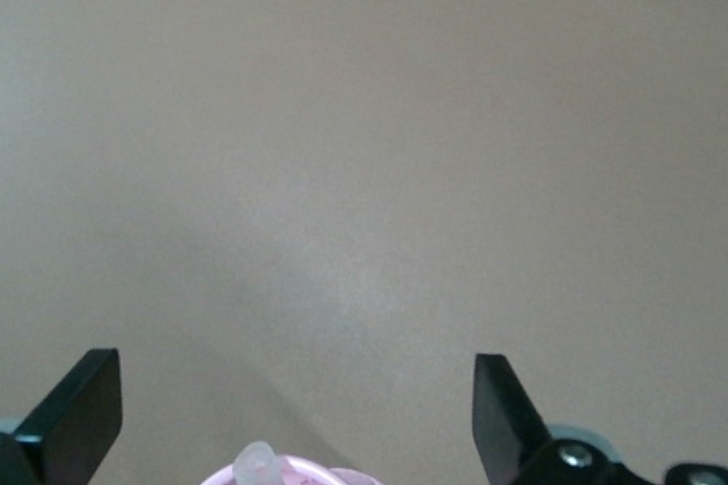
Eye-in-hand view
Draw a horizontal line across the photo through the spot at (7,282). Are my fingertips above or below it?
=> In the photo, the fingertips are below the spot at (7,282).
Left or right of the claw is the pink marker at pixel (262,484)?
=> Should be left.
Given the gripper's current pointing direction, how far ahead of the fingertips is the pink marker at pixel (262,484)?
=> The pink marker at pixel (262,484) is 3.8 centimeters ahead.
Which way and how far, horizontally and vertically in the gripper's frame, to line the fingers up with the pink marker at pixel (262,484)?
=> To line the gripper up with the pink marker at pixel (262,484) in its own frame, it should move 1.5 centimeters left and 5.3 centimeters down.
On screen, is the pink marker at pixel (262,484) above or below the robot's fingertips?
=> In the image, the pink marker at pixel (262,484) is below the robot's fingertips.
